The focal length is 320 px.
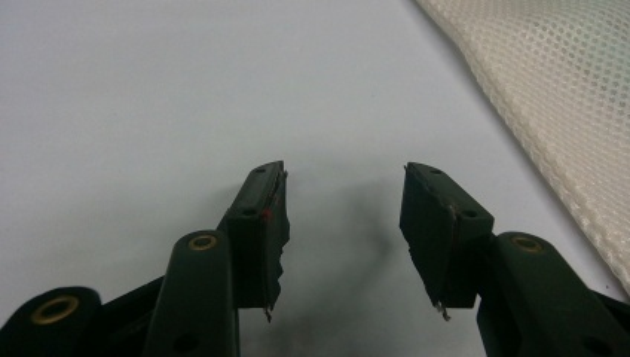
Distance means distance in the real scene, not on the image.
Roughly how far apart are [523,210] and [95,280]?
0.155 m

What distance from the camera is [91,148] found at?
0.127 m

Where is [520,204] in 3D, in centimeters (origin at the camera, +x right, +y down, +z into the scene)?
(8.1, 1.0, 12.6)

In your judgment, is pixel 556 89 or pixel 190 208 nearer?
pixel 190 208

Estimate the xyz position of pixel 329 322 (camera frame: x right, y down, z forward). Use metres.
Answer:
(0.004, 0.046, 0.102)

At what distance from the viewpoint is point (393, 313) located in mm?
104

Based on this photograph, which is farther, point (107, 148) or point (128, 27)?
point (128, 27)

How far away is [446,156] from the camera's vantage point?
13.5 centimetres

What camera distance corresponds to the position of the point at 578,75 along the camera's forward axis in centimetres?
15.2

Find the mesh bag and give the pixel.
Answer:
(557, 97)

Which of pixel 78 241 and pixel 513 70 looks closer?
pixel 78 241

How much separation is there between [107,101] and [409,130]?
0.131 m

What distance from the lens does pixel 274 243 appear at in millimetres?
79

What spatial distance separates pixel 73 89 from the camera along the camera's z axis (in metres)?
0.140

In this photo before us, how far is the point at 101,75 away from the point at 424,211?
0.491ft

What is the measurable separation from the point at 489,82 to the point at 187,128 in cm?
13.7

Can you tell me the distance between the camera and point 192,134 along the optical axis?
0.133 metres

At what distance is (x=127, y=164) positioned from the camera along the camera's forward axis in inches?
4.90
